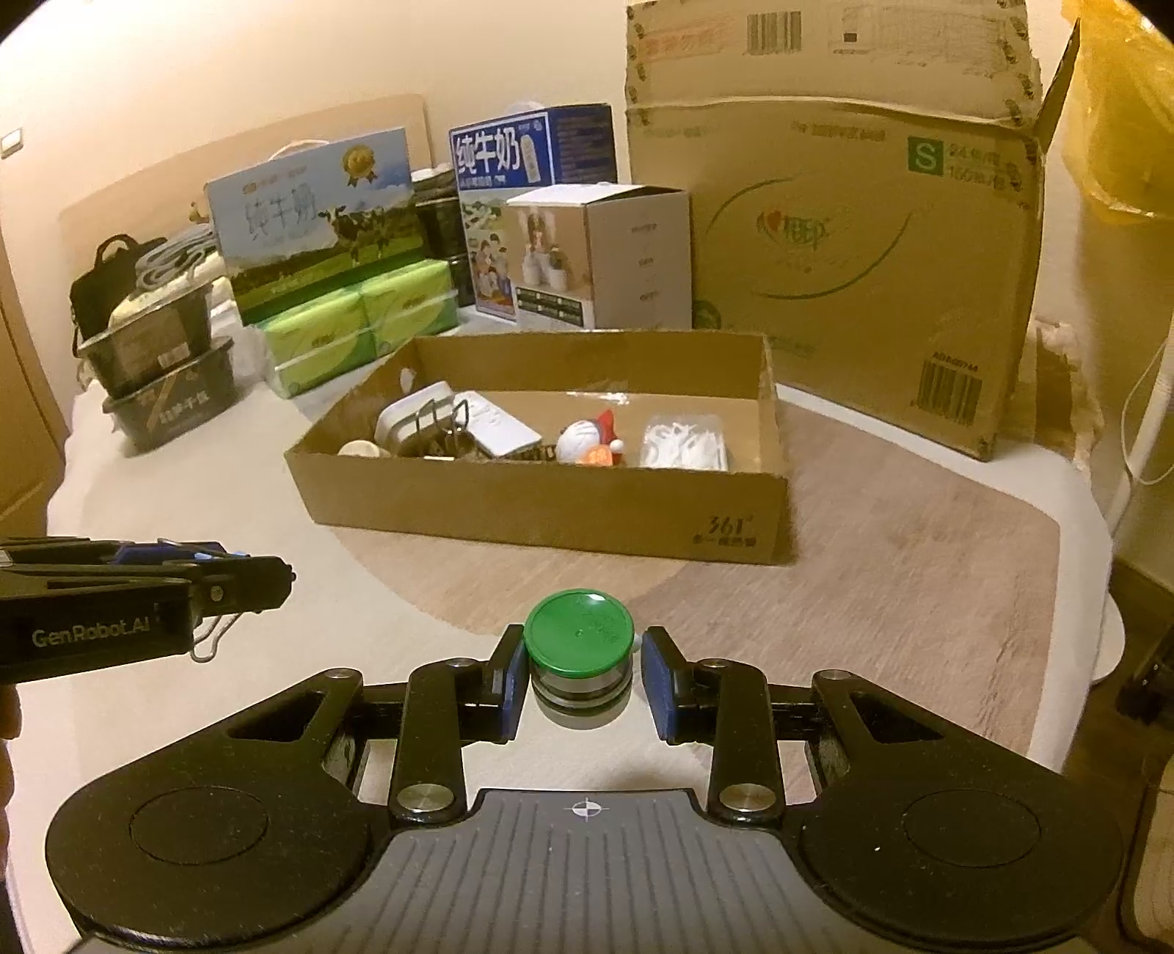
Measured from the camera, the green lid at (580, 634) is 5.2 inches away.
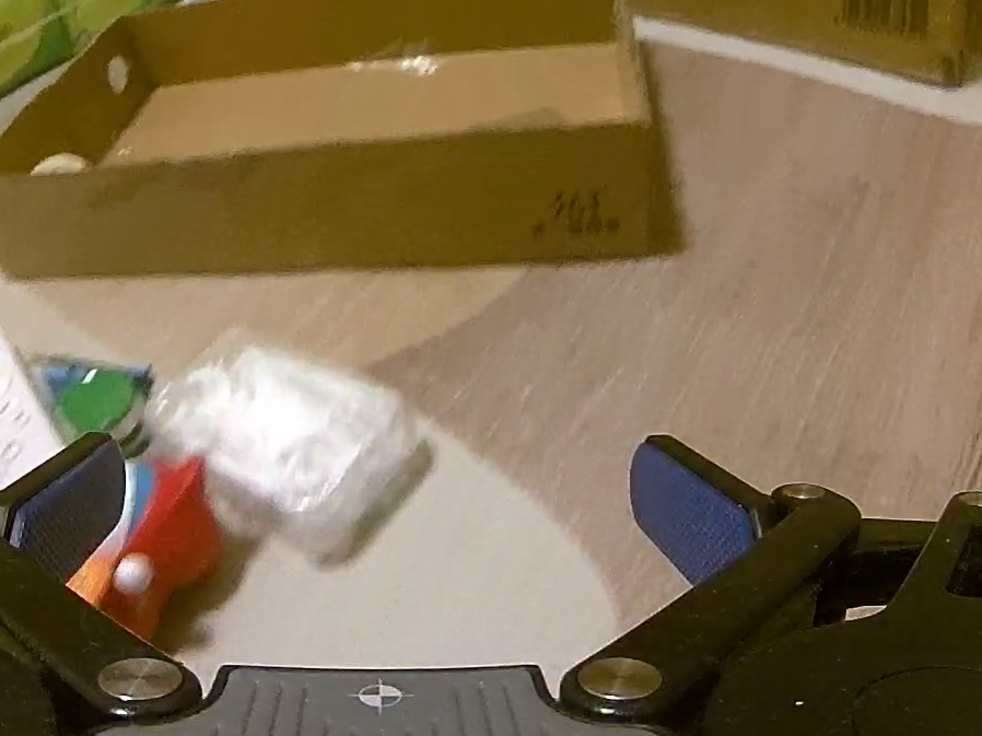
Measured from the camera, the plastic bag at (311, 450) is 10.2 inches away.
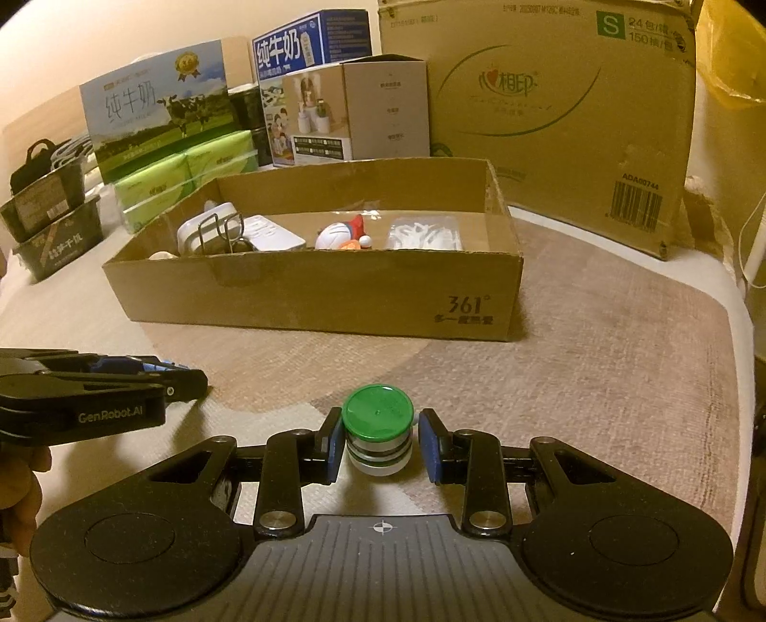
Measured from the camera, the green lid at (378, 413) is 5.2 inches away.
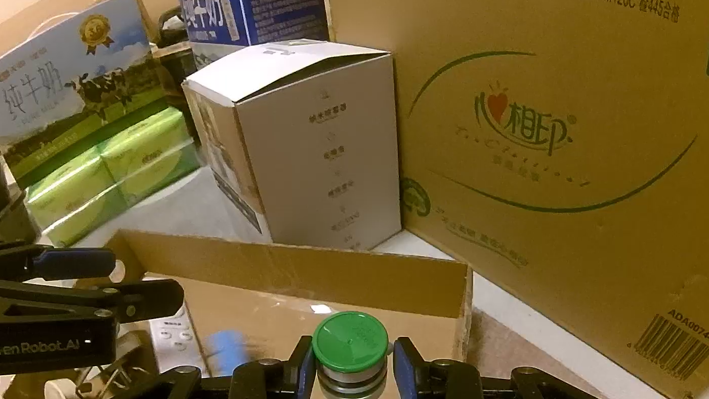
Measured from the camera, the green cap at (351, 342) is 5.2 inches away.
